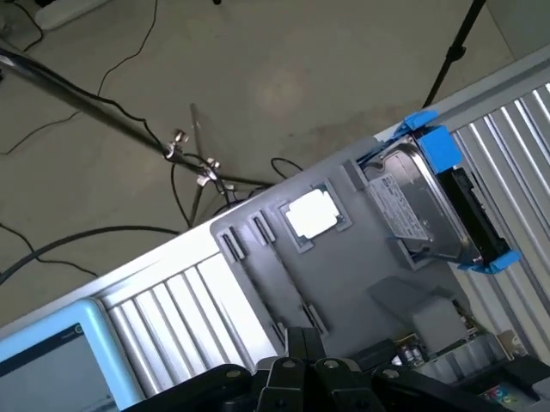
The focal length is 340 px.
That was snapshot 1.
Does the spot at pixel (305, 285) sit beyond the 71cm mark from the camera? No
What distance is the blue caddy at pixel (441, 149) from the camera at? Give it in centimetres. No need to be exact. 21
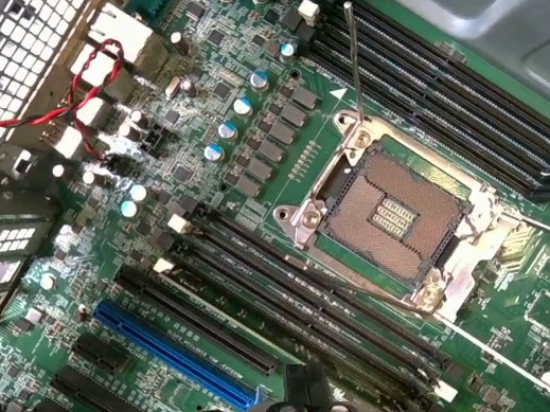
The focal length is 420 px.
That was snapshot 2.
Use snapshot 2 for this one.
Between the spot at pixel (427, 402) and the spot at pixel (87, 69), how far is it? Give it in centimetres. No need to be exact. 22
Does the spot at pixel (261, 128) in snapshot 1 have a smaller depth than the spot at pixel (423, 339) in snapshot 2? No
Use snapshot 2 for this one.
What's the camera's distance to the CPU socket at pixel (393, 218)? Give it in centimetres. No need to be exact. 21
